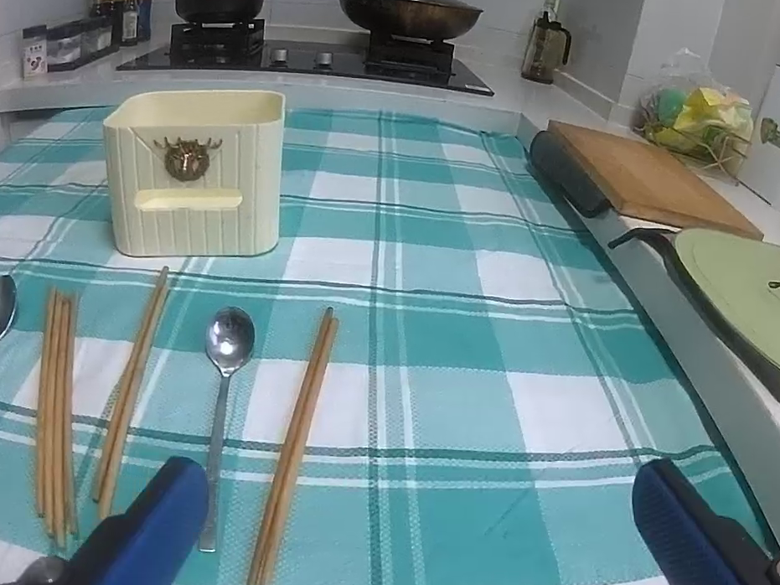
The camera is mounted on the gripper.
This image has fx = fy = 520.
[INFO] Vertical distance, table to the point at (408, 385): 0.0 inches.
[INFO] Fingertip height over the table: 5.4 inches.
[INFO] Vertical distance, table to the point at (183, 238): 0.7 inches.
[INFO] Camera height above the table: 9.5 inches.
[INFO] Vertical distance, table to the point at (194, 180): 2.8 inches.
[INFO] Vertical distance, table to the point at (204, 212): 1.7 inches.
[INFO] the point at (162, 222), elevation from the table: 1.3 inches.
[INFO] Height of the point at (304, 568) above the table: 0.0 inches.
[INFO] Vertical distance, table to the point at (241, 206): 1.9 inches.
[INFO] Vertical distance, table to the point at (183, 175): 3.1 inches.
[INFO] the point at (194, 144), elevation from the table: 4.1 inches.
